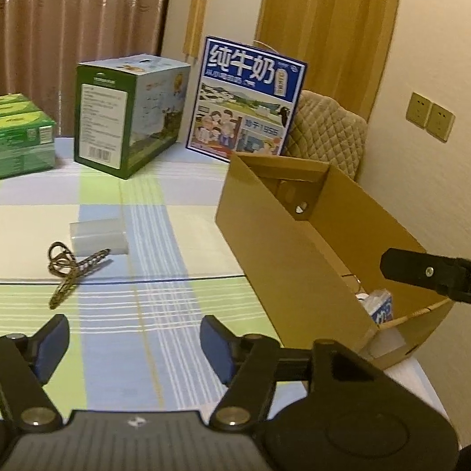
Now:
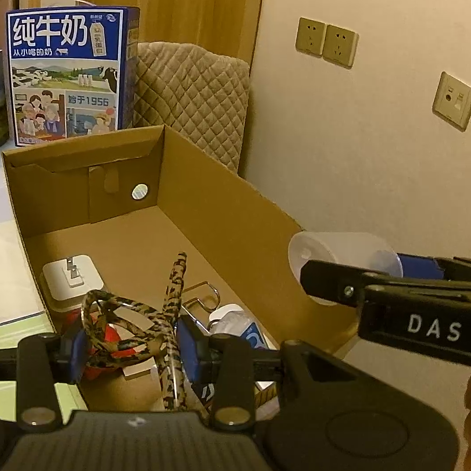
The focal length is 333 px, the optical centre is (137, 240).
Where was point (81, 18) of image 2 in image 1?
[270, 61]
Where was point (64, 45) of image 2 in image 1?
[252, 78]
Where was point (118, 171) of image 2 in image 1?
[295, 188]
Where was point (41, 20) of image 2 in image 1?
[237, 53]
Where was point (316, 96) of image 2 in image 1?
[415, 160]
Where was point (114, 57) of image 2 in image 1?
[290, 99]
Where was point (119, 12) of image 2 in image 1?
[301, 66]
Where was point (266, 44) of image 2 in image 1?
[382, 108]
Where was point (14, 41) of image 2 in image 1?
[209, 62]
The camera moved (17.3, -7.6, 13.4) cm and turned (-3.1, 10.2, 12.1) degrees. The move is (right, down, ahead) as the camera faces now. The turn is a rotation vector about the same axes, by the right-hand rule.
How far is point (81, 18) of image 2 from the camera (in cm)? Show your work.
In image 1: (270, 61)
Lens distortion: too large to triangulate
Depth ≈ 43.7 cm
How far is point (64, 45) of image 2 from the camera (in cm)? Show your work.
In image 1: (252, 78)
Lens distortion: too large to triangulate
Depth ≈ 47.0 cm
